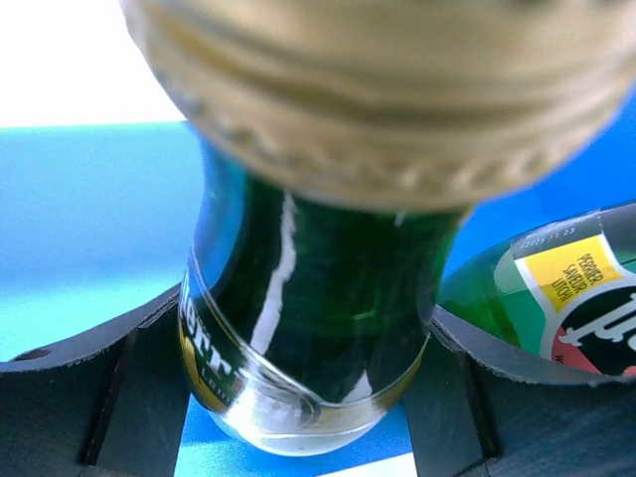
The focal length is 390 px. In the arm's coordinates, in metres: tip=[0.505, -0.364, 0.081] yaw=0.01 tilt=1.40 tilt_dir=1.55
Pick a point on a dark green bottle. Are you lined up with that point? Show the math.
Dark green bottle: at (318, 288)
Spot straight below the gripper: (285, 323)
Offset right in the image ~ -0.007 m (measured parallel to the ground, though from here the point appears right of the landing spot)
Offset up in the image ~ -0.031 m (measured parallel to the ground, though from here the point appears above the landing spot)
Image right, in the arm's axes = (cos(yaw), sin(yaw)) = (cos(0.01), sin(0.01)) = (1.000, 0.010)
Image up, in the arm's axes = (-sin(yaw), cos(yaw)) = (-0.010, 1.000)
Move = offset right * image right + offset up * image up = -0.007 * (1.000, 0.010) + (-0.031) * (-0.010, 1.000) = (-0.007, -0.031) m
New position = tip + move = (0.505, -0.364) + (-0.007, -0.031) = (0.498, -0.395) m
Distance to move = sqrt((-0.007)**2 + (-0.031)**2) = 0.032 m
Lined up (within 0.02 m)? 0.032 >= 0.02, so no
